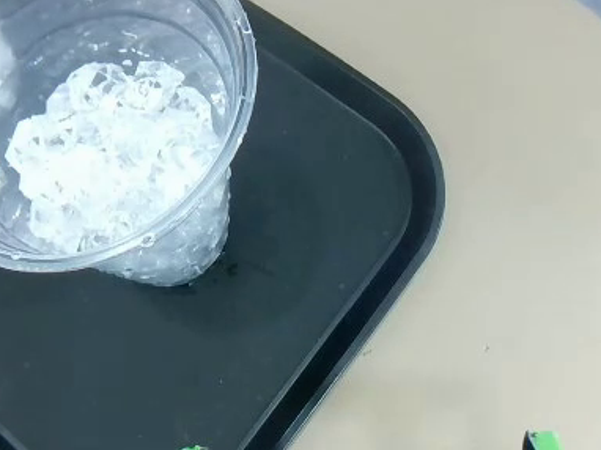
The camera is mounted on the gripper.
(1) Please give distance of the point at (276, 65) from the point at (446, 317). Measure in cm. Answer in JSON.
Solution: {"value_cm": 15.6}
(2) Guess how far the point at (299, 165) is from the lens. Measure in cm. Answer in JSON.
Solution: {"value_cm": 27.8}
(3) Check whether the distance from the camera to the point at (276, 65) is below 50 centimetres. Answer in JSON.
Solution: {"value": true}
